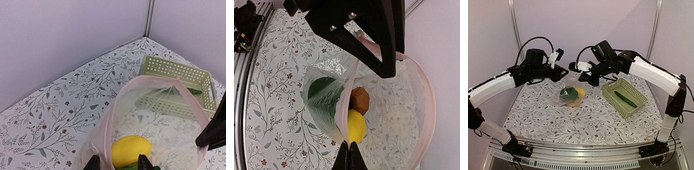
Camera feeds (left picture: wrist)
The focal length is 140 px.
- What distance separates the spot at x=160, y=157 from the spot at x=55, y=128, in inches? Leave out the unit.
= 13.2
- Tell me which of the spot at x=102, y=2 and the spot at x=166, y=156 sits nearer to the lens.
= spot at x=166, y=156
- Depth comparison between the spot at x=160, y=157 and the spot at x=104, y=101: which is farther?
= spot at x=104, y=101
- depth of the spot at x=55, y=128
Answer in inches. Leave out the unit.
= 16.4
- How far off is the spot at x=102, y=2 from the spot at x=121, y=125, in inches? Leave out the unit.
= 19.0
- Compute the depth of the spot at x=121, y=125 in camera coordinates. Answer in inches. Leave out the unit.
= 16.8
